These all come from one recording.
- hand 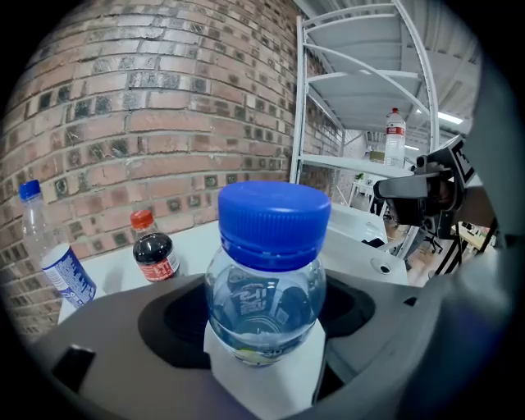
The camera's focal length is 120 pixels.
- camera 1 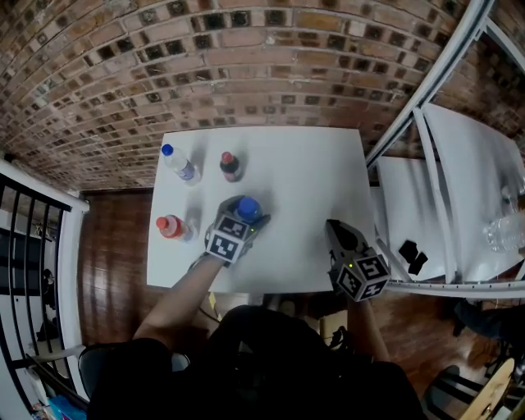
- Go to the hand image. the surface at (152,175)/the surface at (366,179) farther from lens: the surface at (366,179)
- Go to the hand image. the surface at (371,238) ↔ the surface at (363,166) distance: 505 millimeters
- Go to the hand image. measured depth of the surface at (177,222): 350 millimeters
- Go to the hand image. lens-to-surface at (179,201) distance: 339 millimeters
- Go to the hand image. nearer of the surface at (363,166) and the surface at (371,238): the surface at (363,166)
